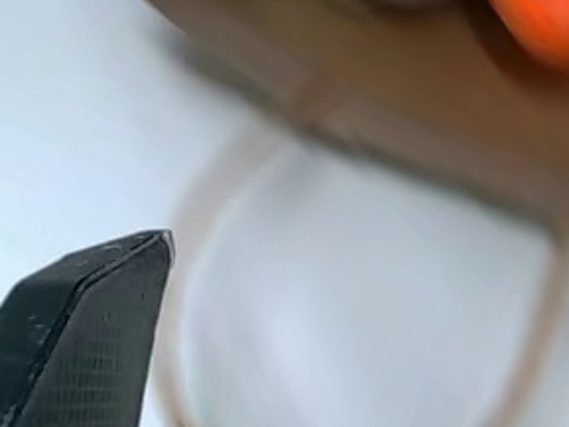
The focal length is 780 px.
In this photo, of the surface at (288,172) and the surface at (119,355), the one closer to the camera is the surface at (119,355).
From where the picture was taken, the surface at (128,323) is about 9.1 centimetres away.
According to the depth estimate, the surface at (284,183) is 21.5 centimetres from the camera.
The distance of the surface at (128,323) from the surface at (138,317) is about 0.4 centimetres.
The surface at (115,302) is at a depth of 8.6 centimetres.
